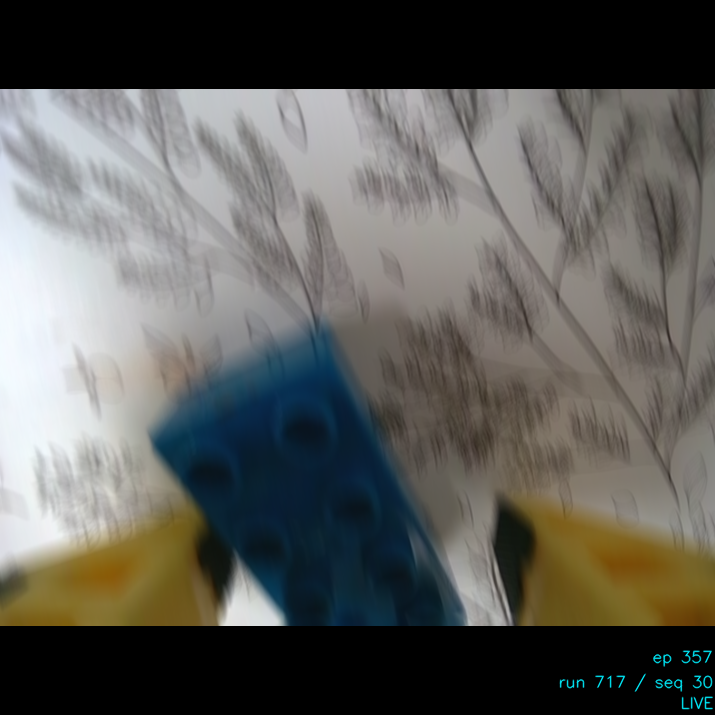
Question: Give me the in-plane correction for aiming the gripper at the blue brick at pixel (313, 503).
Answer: Left by 0.9 centimetres, up by 1.9 centimetres

